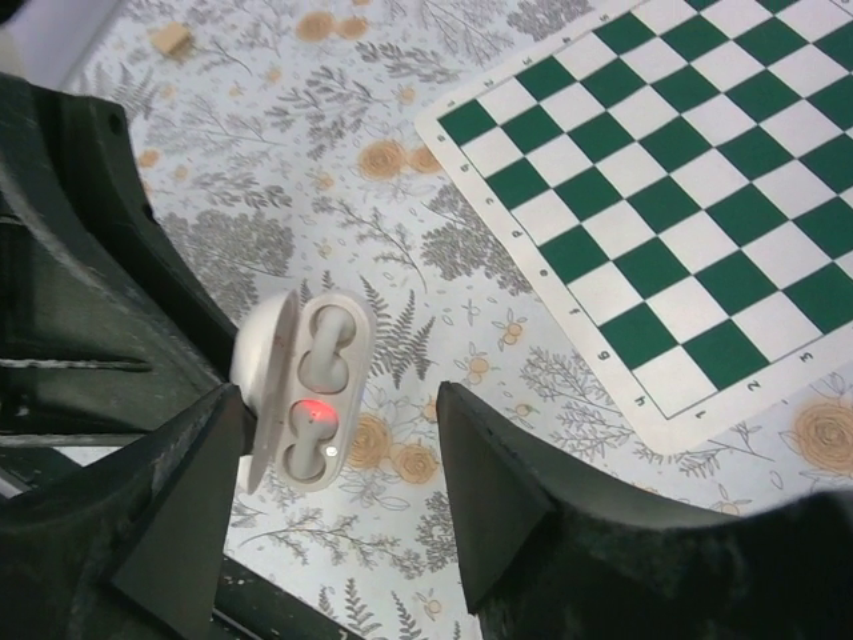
Does the end effector need a leftward or rightward shift to align with the white charging case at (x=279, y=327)? Answer in a sentence.

The lateral correction needed for the white charging case is to the left.

How much do the fingers need to go left or right to get in line with the earbud at (x=313, y=419) in cm? Answer in a sentence.

Seen from the wrist camera, the earbud at (x=313, y=419) is offset from the fingertips by 0.8 cm to the left.

Range to the white charging case in cm? Answer in a sentence.

The distance between the lens and the white charging case is 16.3 cm.

gripper pushed 2.6 cm where it points... still short of the earbud at (x=313, y=419)? Write 1 for yes and 0 for no.

0

